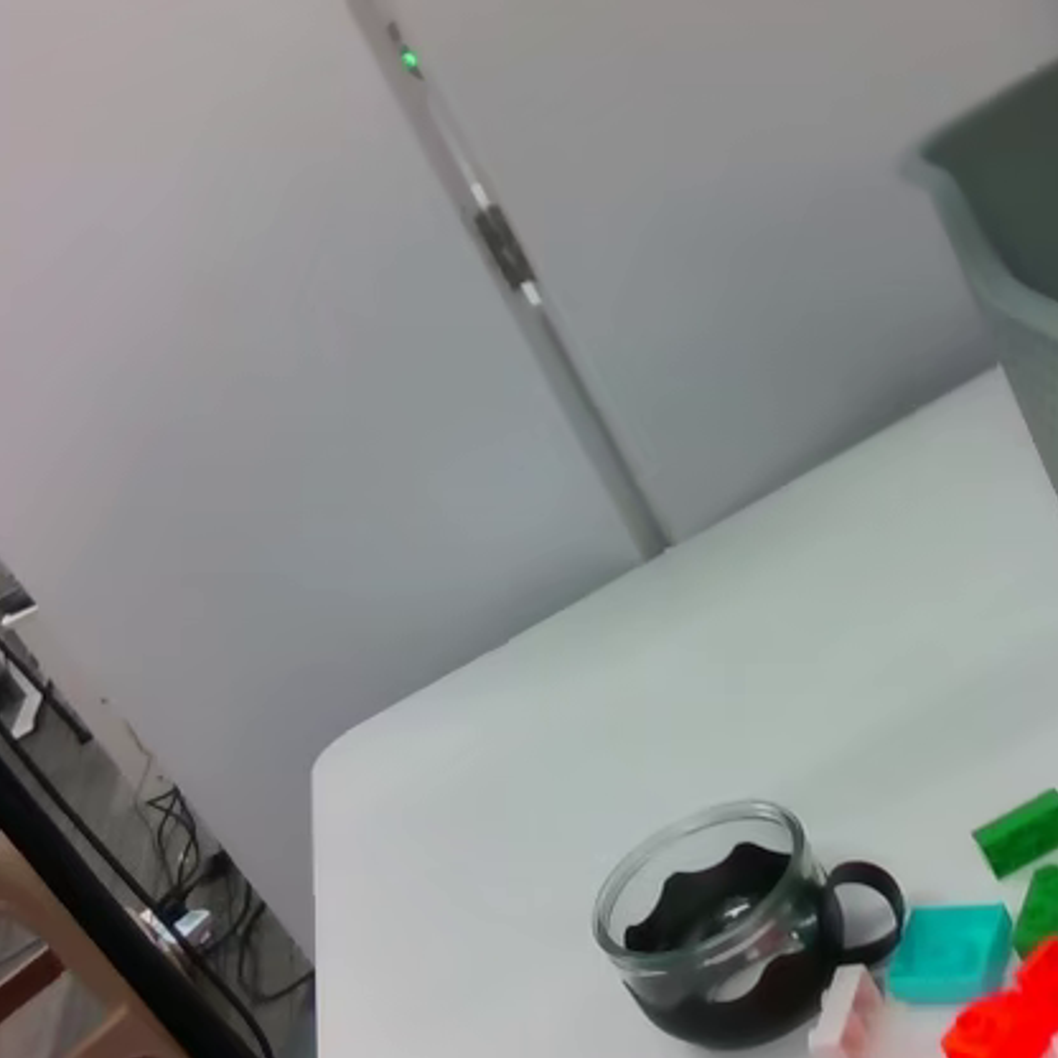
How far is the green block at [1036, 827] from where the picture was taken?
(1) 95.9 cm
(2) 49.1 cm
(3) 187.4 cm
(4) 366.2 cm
2

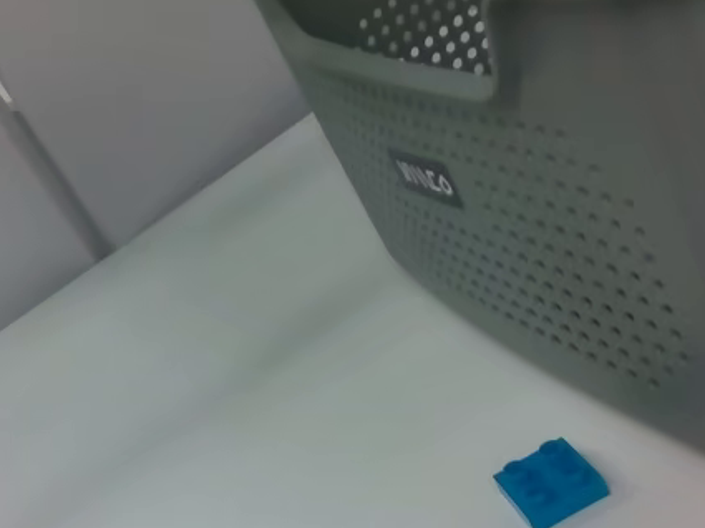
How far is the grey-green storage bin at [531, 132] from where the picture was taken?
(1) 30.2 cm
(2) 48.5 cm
1

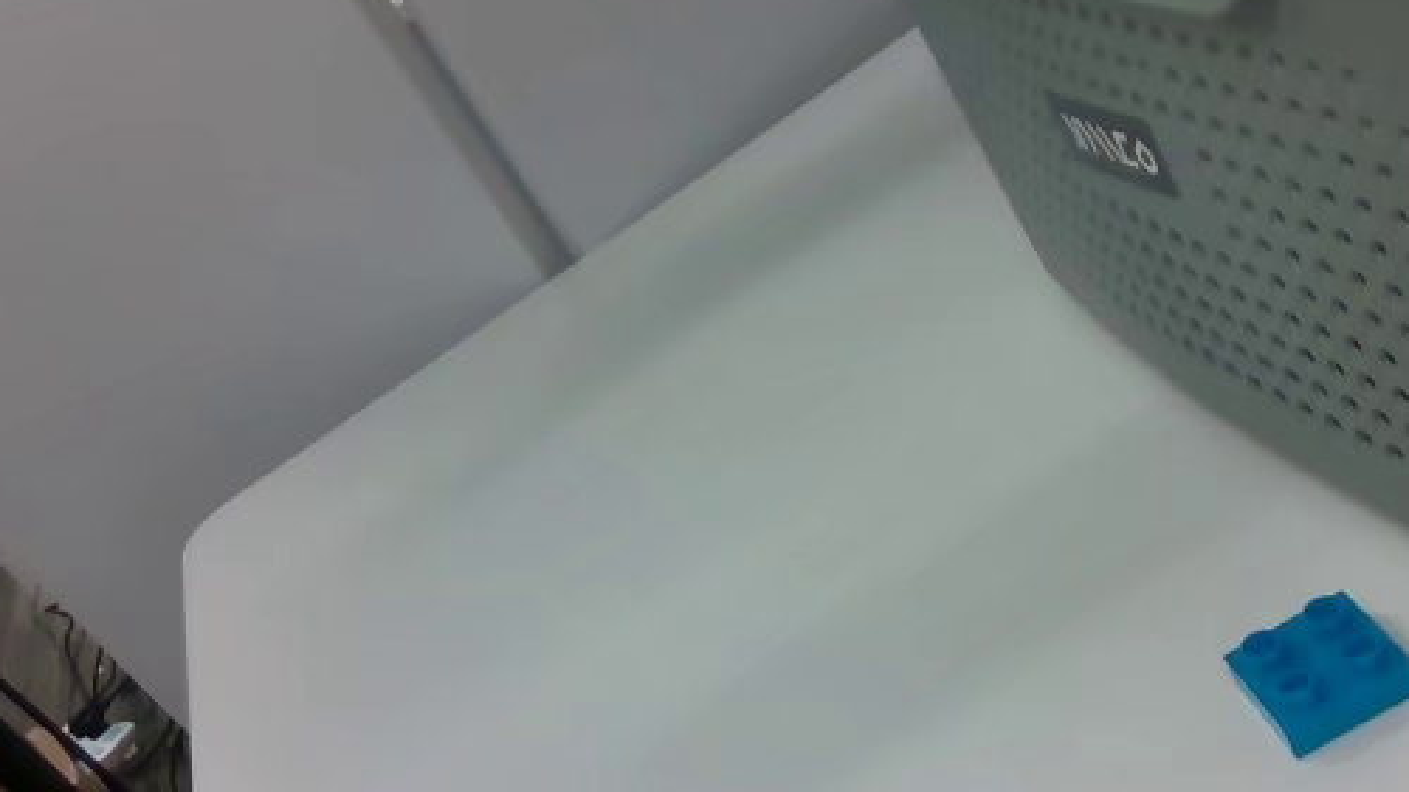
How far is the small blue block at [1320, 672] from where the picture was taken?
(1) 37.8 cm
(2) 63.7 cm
1

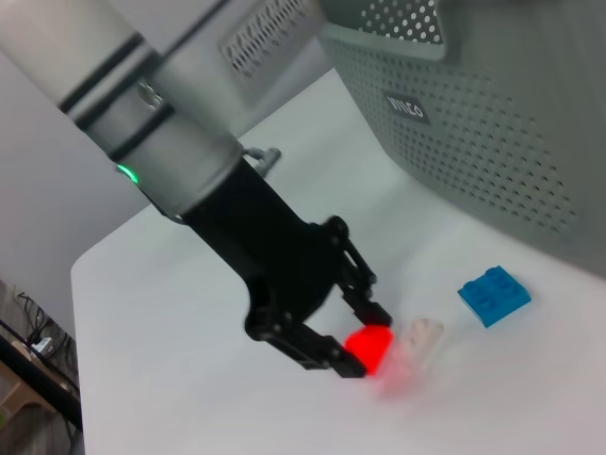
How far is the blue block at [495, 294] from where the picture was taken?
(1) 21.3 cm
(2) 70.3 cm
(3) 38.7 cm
3

